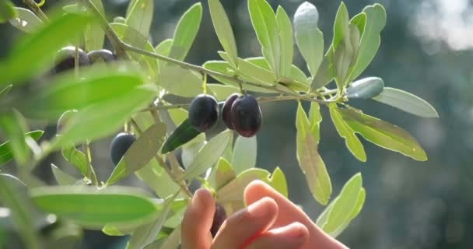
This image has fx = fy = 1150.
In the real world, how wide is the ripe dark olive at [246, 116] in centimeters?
Side to side, the width of the ripe dark olive at [246, 116] is about 1.6 centimetres.

